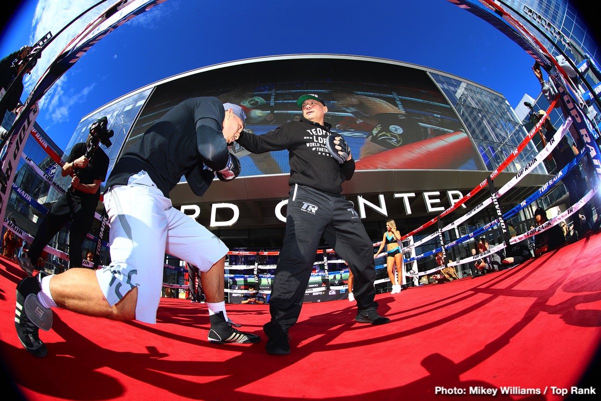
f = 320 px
Compared to 1 foot, is the video camera near (99,135) wider? nope
Which is nearest the camera out of the video camera near (99,135) and the black sneaker near (24,321)? the black sneaker
If you measured the black sneaker near (24,321) with a tape, what would you get along its longest side? A rough figure will do. 1 foot
